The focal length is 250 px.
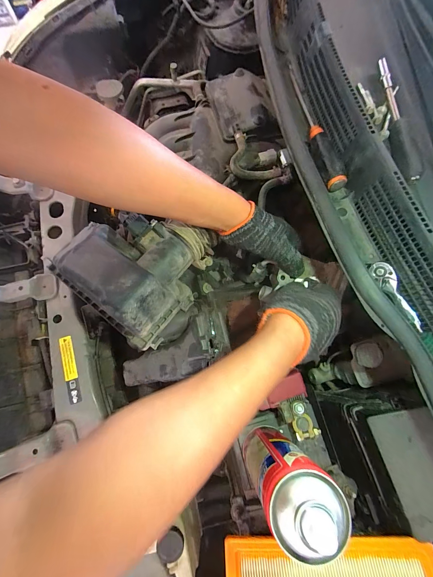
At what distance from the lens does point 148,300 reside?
0.32 m

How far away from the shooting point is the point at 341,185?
34.5 centimetres

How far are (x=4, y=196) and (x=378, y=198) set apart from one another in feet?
2.42

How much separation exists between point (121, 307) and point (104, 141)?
0.564 feet

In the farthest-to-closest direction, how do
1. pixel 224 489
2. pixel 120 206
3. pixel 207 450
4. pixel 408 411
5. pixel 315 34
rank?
pixel 224 489 > pixel 315 34 > pixel 408 411 > pixel 120 206 > pixel 207 450

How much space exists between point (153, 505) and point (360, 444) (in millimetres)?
318

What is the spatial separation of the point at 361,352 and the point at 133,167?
1.241ft

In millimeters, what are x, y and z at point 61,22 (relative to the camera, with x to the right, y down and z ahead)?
(-330, -562, 520)

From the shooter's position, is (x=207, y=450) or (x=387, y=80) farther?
(x=387, y=80)

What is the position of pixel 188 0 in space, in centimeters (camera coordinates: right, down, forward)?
(-6.7, -67.1, 58.9)

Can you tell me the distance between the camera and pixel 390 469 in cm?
30.6

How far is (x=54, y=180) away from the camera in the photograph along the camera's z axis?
0.761 ft

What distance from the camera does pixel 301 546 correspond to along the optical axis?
19.6 cm

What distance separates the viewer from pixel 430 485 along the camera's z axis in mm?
291

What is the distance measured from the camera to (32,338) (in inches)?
17.21

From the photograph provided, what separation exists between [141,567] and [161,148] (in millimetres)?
568

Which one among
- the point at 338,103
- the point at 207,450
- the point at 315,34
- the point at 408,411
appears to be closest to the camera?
the point at 207,450

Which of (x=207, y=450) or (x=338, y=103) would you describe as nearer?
(x=207, y=450)

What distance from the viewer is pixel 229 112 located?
1.539 ft

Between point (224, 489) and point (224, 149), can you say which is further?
point (224, 489)

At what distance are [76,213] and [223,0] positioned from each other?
1.984 ft

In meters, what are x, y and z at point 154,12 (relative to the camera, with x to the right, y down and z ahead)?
(-0.154, -0.674, 0.613)

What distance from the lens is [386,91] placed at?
1.164 feet
